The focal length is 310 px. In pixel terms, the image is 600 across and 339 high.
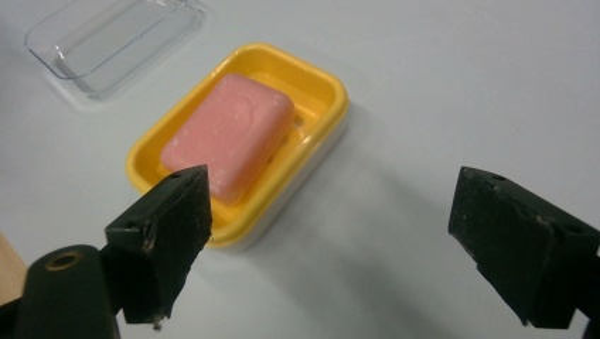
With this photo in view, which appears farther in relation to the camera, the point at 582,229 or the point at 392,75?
the point at 392,75

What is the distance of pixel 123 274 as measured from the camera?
0.07m

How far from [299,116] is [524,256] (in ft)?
0.55

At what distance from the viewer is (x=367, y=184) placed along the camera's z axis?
0.658 feet

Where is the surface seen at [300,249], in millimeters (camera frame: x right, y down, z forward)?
(1, 49, 186)

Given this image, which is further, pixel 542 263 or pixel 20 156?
pixel 20 156

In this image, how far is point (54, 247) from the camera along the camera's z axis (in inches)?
8.04

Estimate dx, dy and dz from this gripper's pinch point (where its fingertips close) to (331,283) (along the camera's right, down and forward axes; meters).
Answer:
(0.010, 0.059, 0.064)

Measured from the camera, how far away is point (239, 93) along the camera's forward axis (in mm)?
192

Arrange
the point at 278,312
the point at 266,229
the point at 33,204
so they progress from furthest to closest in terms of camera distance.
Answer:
the point at 33,204
the point at 266,229
the point at 278,312

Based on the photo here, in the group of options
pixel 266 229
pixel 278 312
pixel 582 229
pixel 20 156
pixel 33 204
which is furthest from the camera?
pixel 20 156

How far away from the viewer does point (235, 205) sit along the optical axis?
0.589 feet

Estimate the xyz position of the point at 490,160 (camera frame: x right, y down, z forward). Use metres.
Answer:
(0.125, -0.006, 0.200)

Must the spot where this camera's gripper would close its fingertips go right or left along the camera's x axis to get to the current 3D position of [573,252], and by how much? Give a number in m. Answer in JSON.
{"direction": "right", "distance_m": 0.046}

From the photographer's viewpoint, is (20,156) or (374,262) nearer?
(374,262)

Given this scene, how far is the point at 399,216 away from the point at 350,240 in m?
0.03

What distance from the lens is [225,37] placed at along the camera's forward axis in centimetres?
27.8

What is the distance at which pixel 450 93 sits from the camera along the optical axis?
22.6 centimetres

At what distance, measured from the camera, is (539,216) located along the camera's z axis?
66mm

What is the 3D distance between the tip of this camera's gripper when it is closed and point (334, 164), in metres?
0.10

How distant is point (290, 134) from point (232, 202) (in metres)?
0.06

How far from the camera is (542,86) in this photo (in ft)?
0.72

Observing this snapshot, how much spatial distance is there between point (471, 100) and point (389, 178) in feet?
0.29

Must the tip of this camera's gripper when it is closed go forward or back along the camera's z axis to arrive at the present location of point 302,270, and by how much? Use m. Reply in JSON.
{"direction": "forward", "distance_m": 0.068}

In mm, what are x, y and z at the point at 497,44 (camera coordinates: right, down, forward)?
(157, -99, 242)

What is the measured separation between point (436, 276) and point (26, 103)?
0.35 m

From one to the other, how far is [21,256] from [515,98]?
35.8 cm
